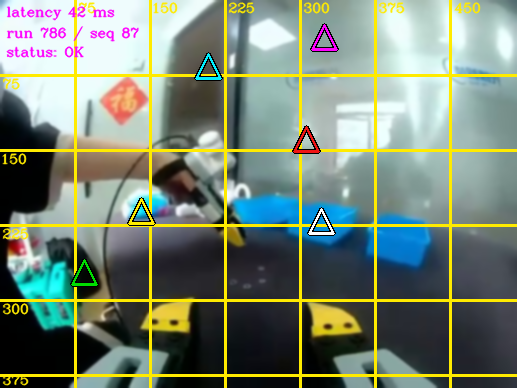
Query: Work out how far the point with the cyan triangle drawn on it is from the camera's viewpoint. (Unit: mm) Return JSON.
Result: {"answer_mm": 1263}
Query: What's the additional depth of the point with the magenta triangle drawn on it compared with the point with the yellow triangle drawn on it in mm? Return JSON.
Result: {"answer_mm": 106}
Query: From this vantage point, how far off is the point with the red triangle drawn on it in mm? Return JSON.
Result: {"answer_mm": 781}
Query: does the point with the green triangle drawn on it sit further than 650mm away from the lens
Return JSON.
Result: {"answer": true}
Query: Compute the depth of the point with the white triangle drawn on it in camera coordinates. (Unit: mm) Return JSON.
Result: {"answer_mm": 392}
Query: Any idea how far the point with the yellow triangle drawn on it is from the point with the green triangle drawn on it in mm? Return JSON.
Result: {"answer_mm": 1163}
